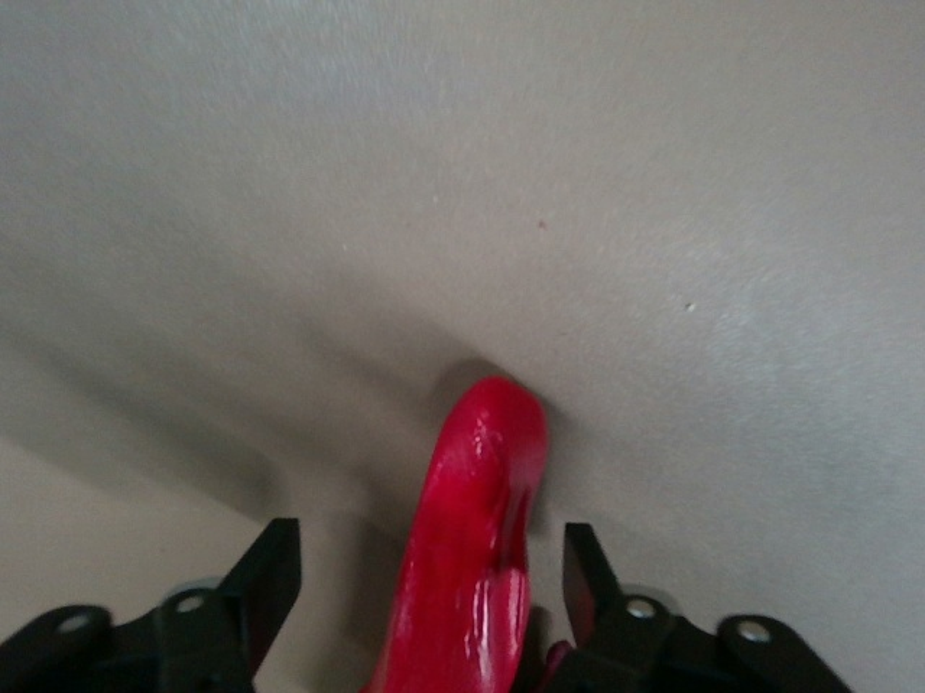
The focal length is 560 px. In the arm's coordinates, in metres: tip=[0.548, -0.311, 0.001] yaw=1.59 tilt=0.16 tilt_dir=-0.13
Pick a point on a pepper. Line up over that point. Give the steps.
Pepper: pixel (460, 607)
Where the gripper would land: (431, 564)
Gap right in the image ≈ 0.010 m
Gap up in the image ≈ 0.011 m, ignoring height (the point only appears below the landing spot because of the viewpoint)
Image right, in the arm's axes = (cos(yaw), sin(yaw)) = (cos(1.59), sin(1.59)) = (-0.019, 1.000)
Image up, in the arm's axes = (-sin(yaw), cos(yaw)) = (-1.000, -0.019)
Move = gap right × image right + gap up × image up = 0.010 × (-0.019, 1.000) + 0.011 × (-1.000, -0.019) = (-0.011, 0.010) m
New position = tip + move = (0.548, -0.311) + (-0.011, 0.010) = (0.537, -0.301) m
Length of the move = √((-0.011)² + 0.010²) = 0.015 m
Lined up to begin with (within 0.02 m)? 0.015 < 0.02, so yes
